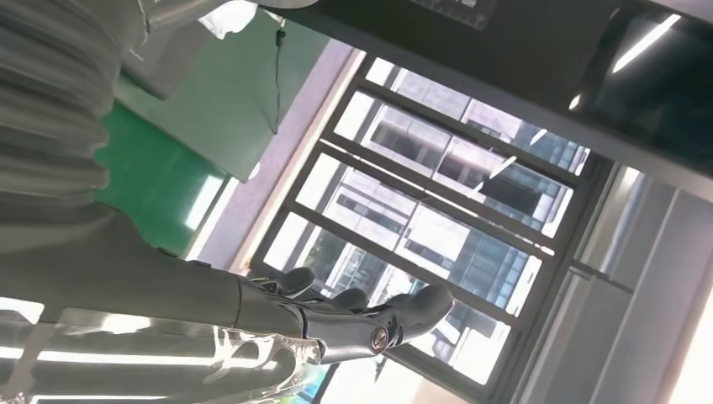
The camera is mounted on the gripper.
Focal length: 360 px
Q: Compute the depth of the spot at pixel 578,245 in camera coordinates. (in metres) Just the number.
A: 2.62
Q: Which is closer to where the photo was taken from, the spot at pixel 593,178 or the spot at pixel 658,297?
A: spot at pixel 658,297
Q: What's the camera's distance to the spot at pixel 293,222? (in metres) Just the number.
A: 2.99
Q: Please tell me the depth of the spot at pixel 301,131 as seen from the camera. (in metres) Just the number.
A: 2.87
